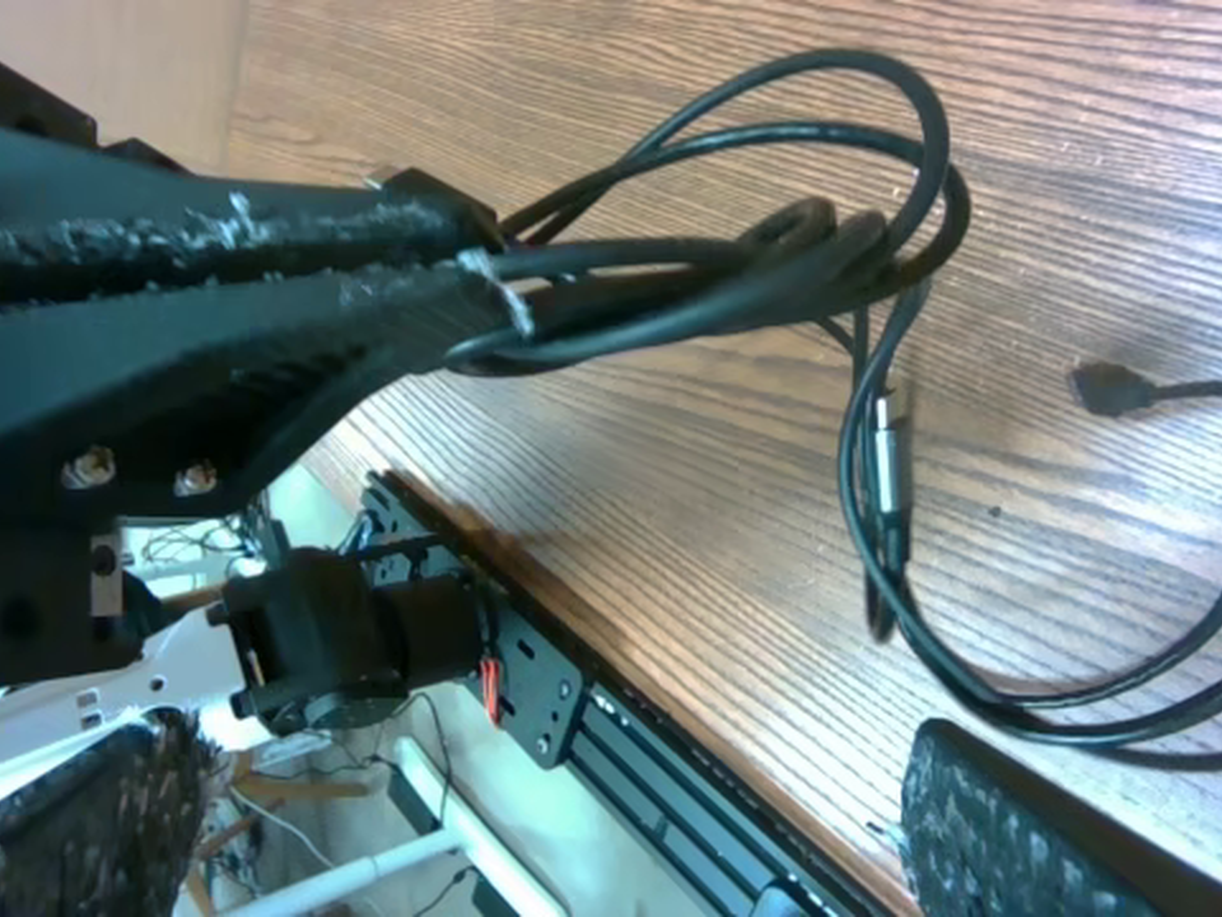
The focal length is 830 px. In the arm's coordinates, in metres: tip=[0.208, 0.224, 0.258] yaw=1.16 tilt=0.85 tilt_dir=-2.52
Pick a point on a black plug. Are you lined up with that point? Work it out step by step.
Black plug: at (1111, 385)
Going straight down, the gripper lands at: (1107, 540)
Offset right in the image ≈ -0.001 m
Offset up in the image ≈ 0.054 m
Image right, in the arm's axes = (cos(yaw), sin(yaw)) = (cos(1.16), sin(1.16)) = (0.399, 0.917)
Image up, in the arm's axes = (-sin(yaw), cos(yaw)) = (-0.917, 0.399)
Move = offset right * image right + offset up * image up = -0.001 * (0.399, 0.917) + 0.054 * (-0.917, 0.399) = (-0.050, 0.021) m
Target = tip + move = (0.208, 0.224) + (-0.050, 0.021) = (0.158, 0.245) m
Length of the move = sqrt((-0.050)^2 + 0.021^2) = 0.054 m
Lined up (within 0.02 m)? 0.054 >= 0.02, so no
